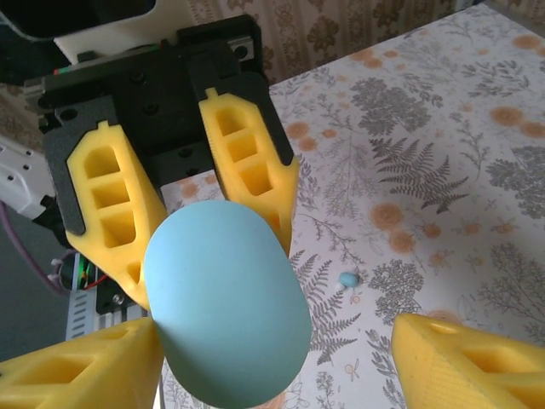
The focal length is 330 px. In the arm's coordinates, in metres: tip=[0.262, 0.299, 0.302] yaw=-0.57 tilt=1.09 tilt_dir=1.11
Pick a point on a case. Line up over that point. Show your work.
Case: pixel (226, 308)
Spot straight below the gripper: (279, 331)
Error right in the image ≈ -0.012 m
Error up in the image ≈ 0.003 m
Image right, in the arm's axes = (cos(yaw), sin(yaw)) = (cos(-0.57), sin(-0.57)) = (0.842, -0.540)
Image up, in the arm's axes = (-sin(yaw), cos(yaw)) = (0.540, 0.842)
Move = error right * image right + error up * image up = -0.012 * (0.842, -0.540) + 0.003 * (0.540, 0.842) = (-0.008, 0.009) m
New position = tip + move = (0.262, 0.299) + (-0.008, 0.009) = (0.254, 0.308) m
Length of the move = sqrt((-0.008)^2 + 0.009^2) = 0.012 m
Lined up before the move (within 0.02 m)? 0.012 < 0.02, so yes
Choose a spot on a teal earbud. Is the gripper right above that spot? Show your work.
Teal earbud: pixel (348, 278)
Spot straight below the gripper: (279, 331)
Error right in the image ≈ 0.027 m
Error up in the image ≈ 0.130 m
Image right, in the arm's axes = (cos(yaw), sin(yaw)) = (cos(-0.57), sin(-0.57)) = (0.842, -0.540)
Image up, in the arm's axes = (-sin(yaw), cos(yaw)) = (0.540, 0.842)
Move = error right * image right + error up * image up = 0.027 * (0.842, -0.540) + 0.130 * (0.540, 0.842) = (0.093, 0.095) m
New position = tip + move = (0.262, 0.299) + (0.093, 0.095) = (0.355, 0.394) m
Length of the move = sqrt(0.093^2 + 0.095^2) = 0.133 m
Lined up (within 0.02 m)? 0.133 >= 0.02, so no
